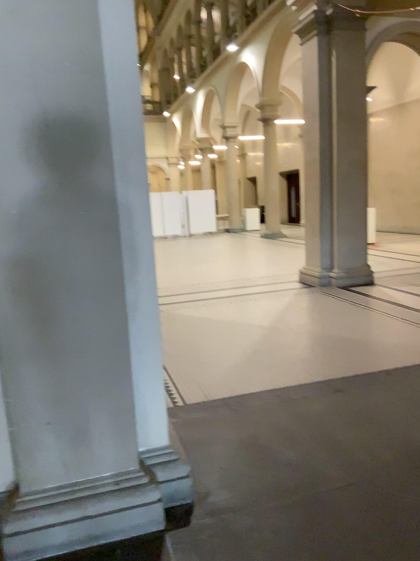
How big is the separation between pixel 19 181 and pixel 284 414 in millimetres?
2347

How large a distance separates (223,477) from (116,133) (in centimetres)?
191

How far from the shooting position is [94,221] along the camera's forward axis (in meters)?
2.05

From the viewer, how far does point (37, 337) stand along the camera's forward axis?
2.04 m

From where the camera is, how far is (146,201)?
2.25 m

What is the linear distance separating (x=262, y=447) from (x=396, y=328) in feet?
8.83

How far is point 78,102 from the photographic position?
6.42 ft

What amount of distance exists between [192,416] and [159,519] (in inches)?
44.3

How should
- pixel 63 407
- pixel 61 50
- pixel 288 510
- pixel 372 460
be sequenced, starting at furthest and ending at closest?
1. pixel 372 460
2. pixel 288 510
3. pixel 63 407
4. pixel 61 50

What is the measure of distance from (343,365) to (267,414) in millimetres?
1133

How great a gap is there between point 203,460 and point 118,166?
177cm

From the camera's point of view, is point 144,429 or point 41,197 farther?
point 144,429

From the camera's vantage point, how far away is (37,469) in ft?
6.98

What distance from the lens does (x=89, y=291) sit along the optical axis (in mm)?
2082

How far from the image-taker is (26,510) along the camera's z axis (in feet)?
6.87

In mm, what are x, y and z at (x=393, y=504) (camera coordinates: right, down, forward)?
(914, 1135, 2305)

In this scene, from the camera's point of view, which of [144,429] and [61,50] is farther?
[144,429]

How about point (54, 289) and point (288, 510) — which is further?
point (288, 510)

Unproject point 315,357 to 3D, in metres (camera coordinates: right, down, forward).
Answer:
(1.00, 0.78, 4.38)

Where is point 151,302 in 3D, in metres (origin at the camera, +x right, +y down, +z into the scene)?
(-0.30, 0.14, 2.39)

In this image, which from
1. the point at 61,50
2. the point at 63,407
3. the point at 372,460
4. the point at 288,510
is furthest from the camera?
the point at 372,460

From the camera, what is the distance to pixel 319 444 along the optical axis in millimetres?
2873

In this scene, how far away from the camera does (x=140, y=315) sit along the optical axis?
7.61 feet
